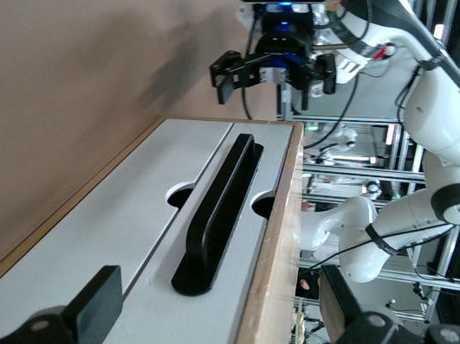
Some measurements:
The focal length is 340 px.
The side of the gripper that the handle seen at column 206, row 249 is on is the left.
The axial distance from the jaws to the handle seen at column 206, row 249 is eight centimetres.
